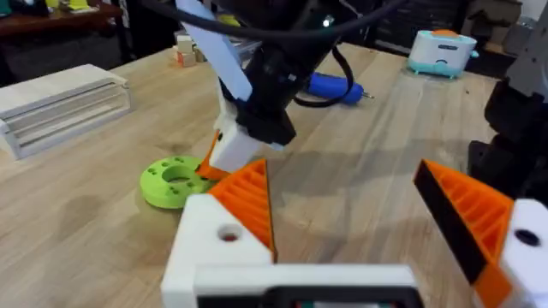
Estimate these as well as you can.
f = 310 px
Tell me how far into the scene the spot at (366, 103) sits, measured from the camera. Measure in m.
0.63 m
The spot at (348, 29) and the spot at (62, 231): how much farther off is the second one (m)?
0.11 m
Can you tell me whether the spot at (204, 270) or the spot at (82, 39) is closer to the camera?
The spot at (204, 270)
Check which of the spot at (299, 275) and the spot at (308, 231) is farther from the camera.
The spot at (308, 231)
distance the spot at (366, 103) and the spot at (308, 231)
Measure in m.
0.37 m
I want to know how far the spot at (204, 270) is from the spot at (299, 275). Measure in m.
0.03 m
